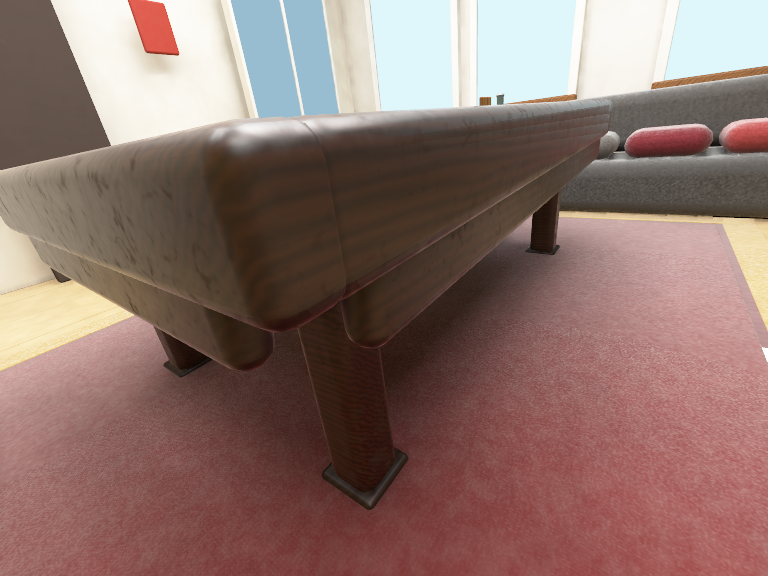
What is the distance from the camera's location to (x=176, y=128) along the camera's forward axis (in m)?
3.490

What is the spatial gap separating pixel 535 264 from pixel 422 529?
1649 millimetres

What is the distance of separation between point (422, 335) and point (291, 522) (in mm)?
845

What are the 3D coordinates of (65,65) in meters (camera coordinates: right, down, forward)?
(-2.446, -1.709, 2.604)

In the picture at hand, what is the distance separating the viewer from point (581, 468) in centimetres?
85.1

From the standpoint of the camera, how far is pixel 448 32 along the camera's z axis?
13.581 ft

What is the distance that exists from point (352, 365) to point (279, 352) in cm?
88.6

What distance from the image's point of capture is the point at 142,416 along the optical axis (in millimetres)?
1206

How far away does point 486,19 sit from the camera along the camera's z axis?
3858 mm

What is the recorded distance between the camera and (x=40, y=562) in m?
0.793

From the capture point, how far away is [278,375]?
1.332m

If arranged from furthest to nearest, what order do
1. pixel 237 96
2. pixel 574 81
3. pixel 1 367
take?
pixel 237 96 → pixel 574 81 → pixel 1 367

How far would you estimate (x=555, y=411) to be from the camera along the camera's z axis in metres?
1.021

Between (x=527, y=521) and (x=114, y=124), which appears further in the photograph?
(x=114, y=124)

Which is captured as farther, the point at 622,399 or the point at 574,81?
the point at 574,81

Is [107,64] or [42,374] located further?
[107,64]

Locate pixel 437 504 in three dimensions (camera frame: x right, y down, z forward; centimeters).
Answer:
(12.8, 51.7, 81.1)

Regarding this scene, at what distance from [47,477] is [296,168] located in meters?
1.354

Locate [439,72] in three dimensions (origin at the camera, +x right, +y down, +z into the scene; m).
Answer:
(0.718, -2.787, 4.386)

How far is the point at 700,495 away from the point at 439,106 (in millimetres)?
4781

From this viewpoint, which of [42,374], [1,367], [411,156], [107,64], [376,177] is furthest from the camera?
[107,64]

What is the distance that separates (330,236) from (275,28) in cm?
477.1

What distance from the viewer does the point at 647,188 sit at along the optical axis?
256.5cm
